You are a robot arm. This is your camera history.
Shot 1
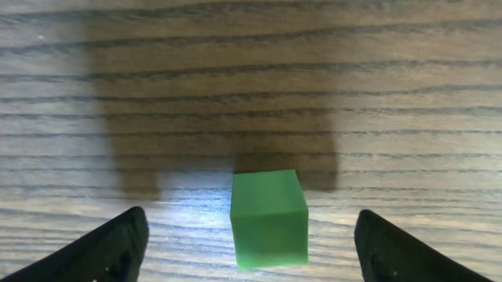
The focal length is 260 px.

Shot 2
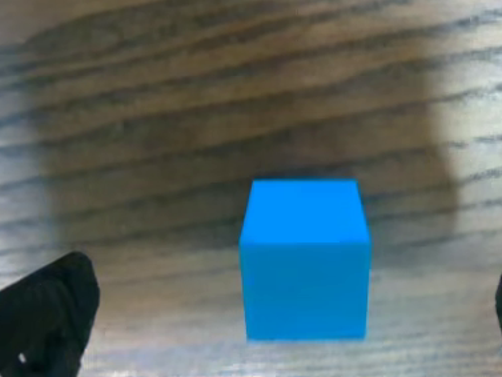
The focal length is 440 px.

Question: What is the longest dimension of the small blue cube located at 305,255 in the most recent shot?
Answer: 3.6 centimeters, roughly.

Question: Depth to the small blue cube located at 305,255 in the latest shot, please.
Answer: 8.4 centimeters.

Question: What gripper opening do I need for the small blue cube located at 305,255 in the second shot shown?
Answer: I'd say 2.5 centimeters.

